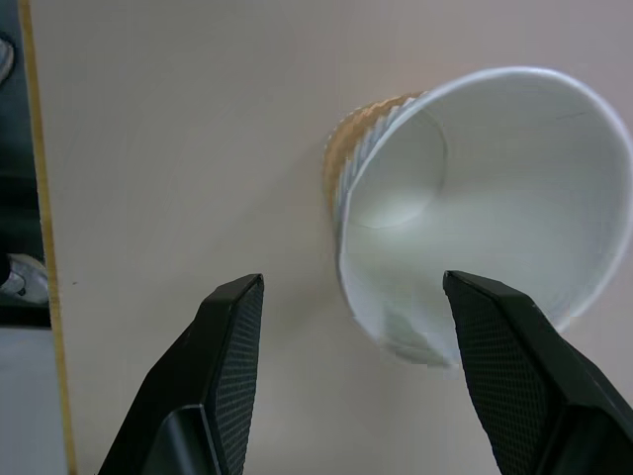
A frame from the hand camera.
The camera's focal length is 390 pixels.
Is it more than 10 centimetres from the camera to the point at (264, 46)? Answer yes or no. yes
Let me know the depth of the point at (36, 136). The camera is 15.1 centimetres from the point at (36, 136).
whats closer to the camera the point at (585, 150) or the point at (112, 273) The point at (585, 150) is nearer.
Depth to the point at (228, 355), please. Looks like 6.8 centimetres.
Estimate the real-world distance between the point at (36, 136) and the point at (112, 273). Approximately 6.4 centimetres.
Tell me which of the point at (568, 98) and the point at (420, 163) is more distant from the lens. The point at (420, 163), it's more distant.
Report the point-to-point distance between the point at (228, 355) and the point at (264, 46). My estimate is 12.3 centimetres.
